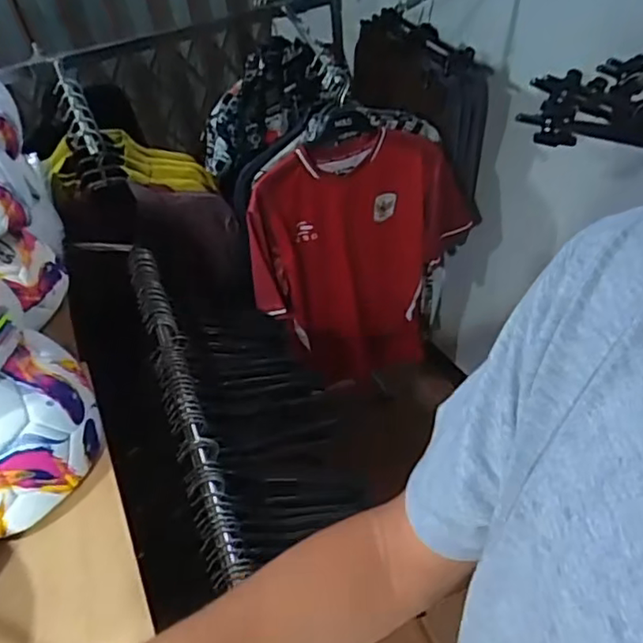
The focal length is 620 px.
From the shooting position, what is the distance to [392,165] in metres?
1.20

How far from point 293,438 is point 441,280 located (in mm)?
900

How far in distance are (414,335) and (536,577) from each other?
3.952ft

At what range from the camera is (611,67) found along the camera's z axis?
102.2 centimetres

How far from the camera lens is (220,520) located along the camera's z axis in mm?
741

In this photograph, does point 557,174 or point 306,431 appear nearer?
point 306,431

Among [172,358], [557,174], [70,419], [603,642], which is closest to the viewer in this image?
[603,642]

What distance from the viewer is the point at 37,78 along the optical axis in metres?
1.14

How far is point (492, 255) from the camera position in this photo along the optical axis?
1600mm

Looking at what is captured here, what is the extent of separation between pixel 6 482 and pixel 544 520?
1.550 ft

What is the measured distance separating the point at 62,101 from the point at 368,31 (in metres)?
0.60

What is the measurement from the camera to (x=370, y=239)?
1.31 meters

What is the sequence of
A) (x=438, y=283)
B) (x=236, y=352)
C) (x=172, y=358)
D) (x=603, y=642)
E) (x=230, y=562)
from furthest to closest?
(x=438, y=283), (x=236, y=352), (x=172, y=358), (x=230, y=562), (x=603, y=642)

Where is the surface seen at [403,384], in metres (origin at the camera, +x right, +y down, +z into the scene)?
(0.228, 0.175, 1.729)

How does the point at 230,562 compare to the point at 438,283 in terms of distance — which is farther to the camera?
the point at 438,283

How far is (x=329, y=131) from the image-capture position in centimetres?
111.9

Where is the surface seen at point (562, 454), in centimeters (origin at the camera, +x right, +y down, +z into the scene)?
(10.9, 6.0, 28.2)

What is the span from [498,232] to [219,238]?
787 millimetres

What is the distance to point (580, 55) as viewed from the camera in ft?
3.90

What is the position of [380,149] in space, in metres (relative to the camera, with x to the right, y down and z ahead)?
(0.111, -0.323, 1.166)

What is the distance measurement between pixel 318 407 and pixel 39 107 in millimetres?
805

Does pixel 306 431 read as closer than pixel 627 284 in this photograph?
No

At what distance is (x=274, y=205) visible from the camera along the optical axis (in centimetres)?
113.9
